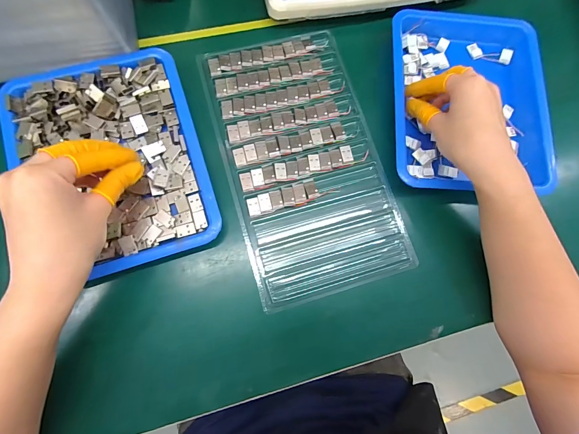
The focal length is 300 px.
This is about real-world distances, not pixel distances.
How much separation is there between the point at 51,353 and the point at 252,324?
6.33 inches

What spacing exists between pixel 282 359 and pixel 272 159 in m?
0.200

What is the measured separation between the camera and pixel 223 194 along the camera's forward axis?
319mm

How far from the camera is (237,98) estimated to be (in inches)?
12.93

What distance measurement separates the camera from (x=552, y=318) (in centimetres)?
26.3

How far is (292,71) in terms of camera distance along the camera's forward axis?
0.339m

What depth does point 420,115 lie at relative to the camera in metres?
0.316

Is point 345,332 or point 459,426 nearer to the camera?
point 345,332

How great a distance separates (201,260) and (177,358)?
0.096 metres

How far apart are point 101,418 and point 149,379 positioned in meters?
0.049

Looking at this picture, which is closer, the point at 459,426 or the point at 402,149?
the point at 402,149

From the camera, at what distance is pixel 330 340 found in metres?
0.293

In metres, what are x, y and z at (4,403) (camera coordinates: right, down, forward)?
(-0.203, 0.132, 0.213)

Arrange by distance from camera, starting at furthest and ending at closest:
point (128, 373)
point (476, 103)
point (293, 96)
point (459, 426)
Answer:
point (459, 426), point (293, 96), point (128, 373), point (476, 103)

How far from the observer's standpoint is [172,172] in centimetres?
30.5

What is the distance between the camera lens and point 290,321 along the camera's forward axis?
0.296 m

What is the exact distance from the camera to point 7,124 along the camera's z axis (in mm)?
287

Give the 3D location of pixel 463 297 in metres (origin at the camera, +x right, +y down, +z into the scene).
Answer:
(0.184, 0.085, 0.318)

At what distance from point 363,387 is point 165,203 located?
360 millimetres

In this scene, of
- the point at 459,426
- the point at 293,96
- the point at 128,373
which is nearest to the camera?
the point at 128,373

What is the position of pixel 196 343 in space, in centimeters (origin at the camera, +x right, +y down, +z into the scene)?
(-9.1, 12.4, 29.3)

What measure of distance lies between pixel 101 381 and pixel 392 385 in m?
0.369

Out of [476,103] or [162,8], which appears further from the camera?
[162,8]
